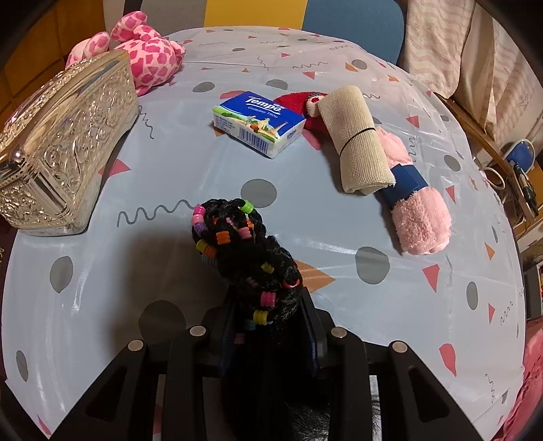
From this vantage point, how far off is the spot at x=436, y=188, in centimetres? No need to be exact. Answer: 18
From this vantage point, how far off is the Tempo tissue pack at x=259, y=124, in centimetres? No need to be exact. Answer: 15
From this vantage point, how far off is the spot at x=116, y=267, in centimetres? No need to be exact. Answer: 12
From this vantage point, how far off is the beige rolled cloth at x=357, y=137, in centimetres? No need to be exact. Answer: 14
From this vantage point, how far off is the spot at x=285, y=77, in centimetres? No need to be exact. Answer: 25
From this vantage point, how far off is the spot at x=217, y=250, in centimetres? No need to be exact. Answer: 10
